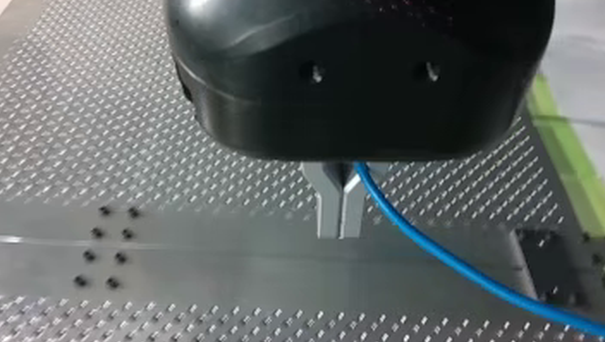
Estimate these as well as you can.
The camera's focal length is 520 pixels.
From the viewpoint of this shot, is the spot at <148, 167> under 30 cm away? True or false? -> False
